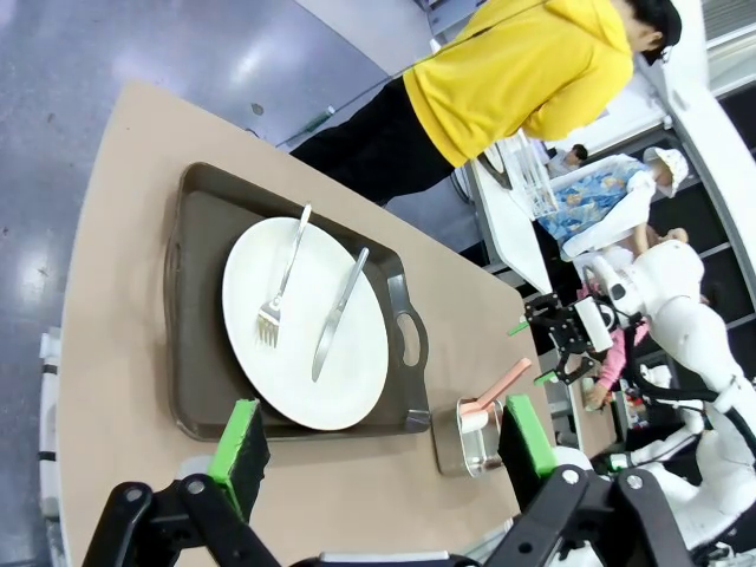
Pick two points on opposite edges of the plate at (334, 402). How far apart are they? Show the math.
Real span ≈ 25.3 cm
Edges: (255, 224), (354, 423)
Span in the image = sqrt((354 - 255)^2 + (423 - 224)^2) = 222 px
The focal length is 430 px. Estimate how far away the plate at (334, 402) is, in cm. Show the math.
Depth = focal length * real span / span in the image = 430 * 25.3 / 222 = 49.0 cm
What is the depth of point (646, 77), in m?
4.164
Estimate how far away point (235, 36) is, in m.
1.938
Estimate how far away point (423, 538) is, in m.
0.529
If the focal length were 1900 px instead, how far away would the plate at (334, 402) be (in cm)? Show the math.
Depth = focal length * real span / span in the image = 1900 * 25.3 / 222 = 216.5 cm
